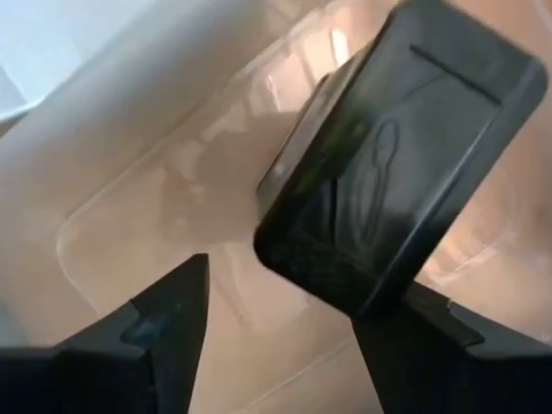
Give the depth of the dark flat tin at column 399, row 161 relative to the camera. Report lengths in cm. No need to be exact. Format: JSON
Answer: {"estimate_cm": 7}
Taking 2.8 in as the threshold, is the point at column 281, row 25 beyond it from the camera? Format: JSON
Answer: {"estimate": true}
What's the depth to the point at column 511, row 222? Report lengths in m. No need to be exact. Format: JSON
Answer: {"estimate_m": 0.17}
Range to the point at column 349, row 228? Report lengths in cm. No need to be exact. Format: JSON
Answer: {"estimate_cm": 7}
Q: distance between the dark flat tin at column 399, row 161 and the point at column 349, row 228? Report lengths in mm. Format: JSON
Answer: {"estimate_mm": 15}
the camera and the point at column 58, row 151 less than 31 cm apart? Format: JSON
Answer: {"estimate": true}
